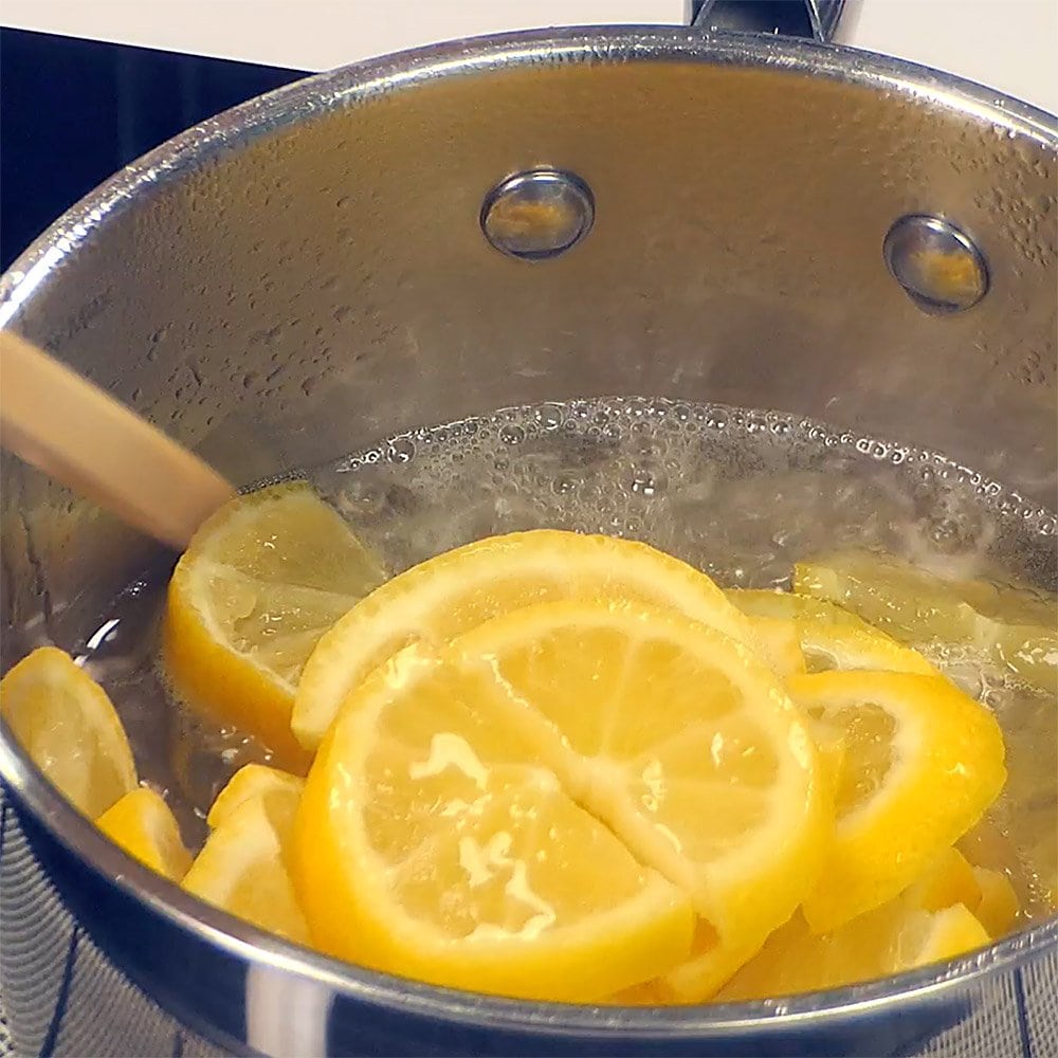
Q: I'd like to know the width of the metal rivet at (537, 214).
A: 16 millimetres.
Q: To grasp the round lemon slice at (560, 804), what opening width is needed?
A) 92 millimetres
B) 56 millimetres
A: B) 56 millimetres
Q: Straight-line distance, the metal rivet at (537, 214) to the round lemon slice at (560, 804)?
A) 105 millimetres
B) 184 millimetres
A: A) 105 millimetres
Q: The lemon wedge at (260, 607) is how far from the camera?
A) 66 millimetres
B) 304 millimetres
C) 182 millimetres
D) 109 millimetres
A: B) 304 millimetres
